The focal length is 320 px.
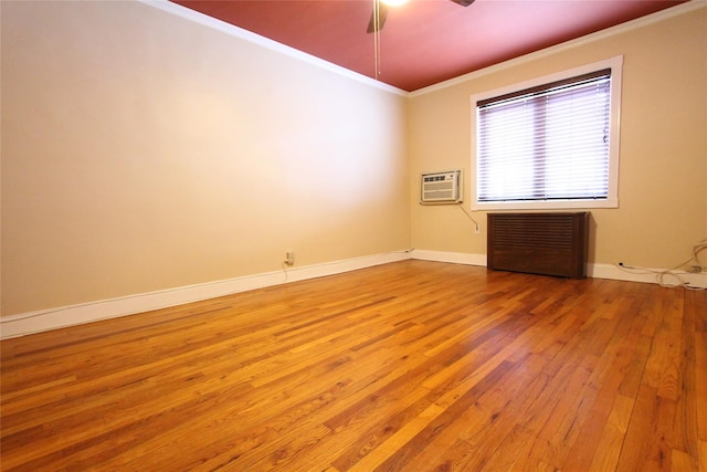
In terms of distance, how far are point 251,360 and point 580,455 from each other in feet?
4.41

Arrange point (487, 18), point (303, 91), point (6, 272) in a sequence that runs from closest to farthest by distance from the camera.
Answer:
point (6, 272)
point (487, 18)
point (303, 91)

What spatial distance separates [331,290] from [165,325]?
1.38 meters

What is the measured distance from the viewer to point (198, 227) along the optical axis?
2754 mm

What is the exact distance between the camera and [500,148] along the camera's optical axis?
3896 mm

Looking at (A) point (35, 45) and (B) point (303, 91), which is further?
(B) point (303, 91)

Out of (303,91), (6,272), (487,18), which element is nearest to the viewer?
(6,272)

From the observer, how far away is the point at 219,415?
1158 millimetres

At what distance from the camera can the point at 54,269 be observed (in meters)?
2.13

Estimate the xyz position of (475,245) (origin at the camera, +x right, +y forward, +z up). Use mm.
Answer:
(1582, 4129, -129)

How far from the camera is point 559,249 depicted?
325 cm

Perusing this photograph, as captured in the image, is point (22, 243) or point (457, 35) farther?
point (457, 35)

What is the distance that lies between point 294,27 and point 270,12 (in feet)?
0.91

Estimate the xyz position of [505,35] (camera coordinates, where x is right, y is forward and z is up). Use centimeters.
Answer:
(149, 312, 196)

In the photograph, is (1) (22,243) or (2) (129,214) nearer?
(1) (22,243)

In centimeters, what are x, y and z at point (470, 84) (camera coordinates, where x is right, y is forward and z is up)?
(149, 407, 194)

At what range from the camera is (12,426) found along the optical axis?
113cm

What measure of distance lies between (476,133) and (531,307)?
255 centimetres

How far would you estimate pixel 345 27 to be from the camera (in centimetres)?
289

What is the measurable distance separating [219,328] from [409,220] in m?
3.39

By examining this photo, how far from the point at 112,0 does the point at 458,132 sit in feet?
12.1

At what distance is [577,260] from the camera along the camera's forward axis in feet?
10.3

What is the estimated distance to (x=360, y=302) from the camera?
258 cm
